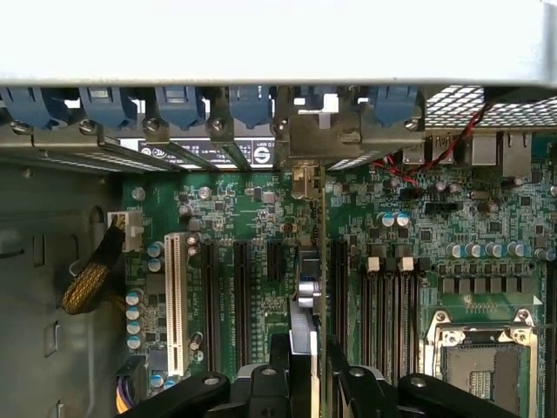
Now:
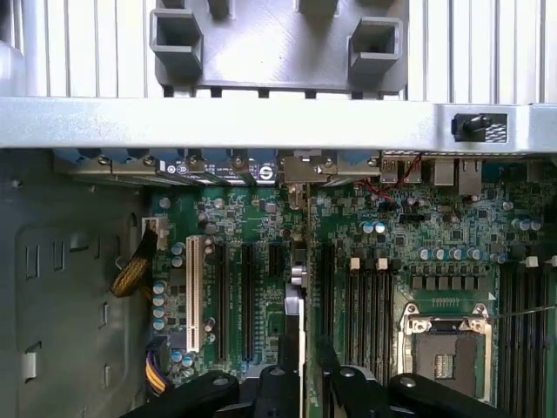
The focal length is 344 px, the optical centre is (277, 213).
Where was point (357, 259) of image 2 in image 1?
[376, 259]
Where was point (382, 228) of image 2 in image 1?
[405, 220]
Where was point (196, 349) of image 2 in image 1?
[179, 372]
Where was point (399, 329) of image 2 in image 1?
[427, 342]
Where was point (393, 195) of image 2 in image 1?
[418, 180]
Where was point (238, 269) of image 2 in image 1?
[230, 273]
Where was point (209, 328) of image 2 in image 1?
[195, 346]
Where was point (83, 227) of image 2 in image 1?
[12, 225]
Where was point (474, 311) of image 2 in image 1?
[516, 318]
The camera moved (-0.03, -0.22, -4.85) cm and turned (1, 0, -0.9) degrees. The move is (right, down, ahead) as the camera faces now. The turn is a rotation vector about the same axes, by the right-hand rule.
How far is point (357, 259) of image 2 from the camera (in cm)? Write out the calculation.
Match in image 1: (376, 259)
Lens distortion: small
Without the rotation = (376, 259) rotated by (-1, 0, 0.9) degrees = (375, 267)
Parallax in x = 375 - 357 = 18 px
Pixels from centre = 375 - 277 = 98 px
Depth = (focal length × move right - pixels from centre × move ahead) / parallax = (344 × (-0.03) - 98 × (-4.85)) / 18 = (-10.32 - (-475.3)) / 18 = 464.98 / 18 = 25.8 cm
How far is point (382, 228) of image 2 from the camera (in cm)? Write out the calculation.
Match in image 1: (405, 220)
Lens distortion: small
Without the rotation = (405, 220) rotated by (-1, 0, 0.9) degrees = (405, 228)
Parallax in x = 405 - 382 = 23 px
Pixels from centre = 405 - 277 = 128 px
Depth = (focal length × move right - pixels from centre × move ahead) / parallax = (344 × (-0.03) - 128 × (-4.85)) / 23 = (-10.32 - (-620.8)) / 23 = 610.48 / 23 = 26.5 cm
